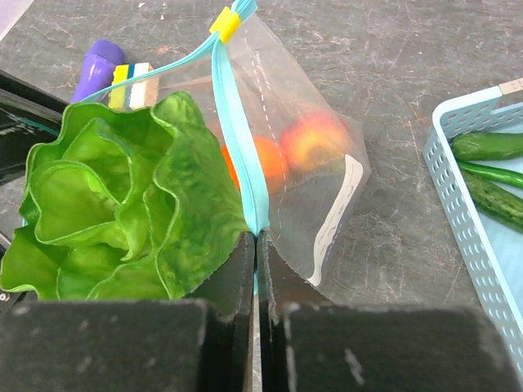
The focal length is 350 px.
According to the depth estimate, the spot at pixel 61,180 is 16.5 cm from the camera.
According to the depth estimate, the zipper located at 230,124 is 16.8 cm from the camera.
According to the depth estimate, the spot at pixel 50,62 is 53.5 cm from the camera.
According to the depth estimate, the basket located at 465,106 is 31.9 cm from the camera.
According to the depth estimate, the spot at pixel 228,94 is 17.4 cm from the camera.
